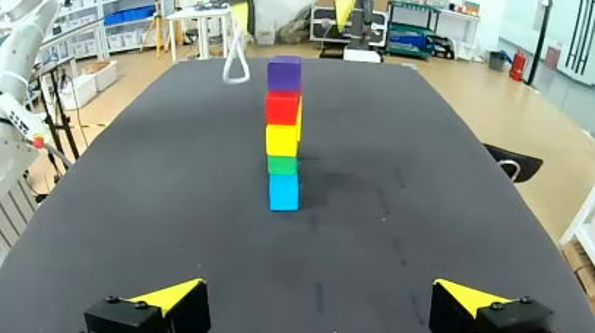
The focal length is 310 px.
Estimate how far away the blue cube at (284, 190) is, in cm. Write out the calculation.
Real size ~ 4.0 cm
Edges: (284, 174), (284, 211)
Apparent size = 211 - 174 = 37 px
Distance from the camera = focal length * real size / apparent size = 310 * 4.0 / 37 = 33.5 cm
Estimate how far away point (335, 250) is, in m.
0.295
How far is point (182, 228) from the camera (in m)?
0.298
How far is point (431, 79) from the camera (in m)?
3.373
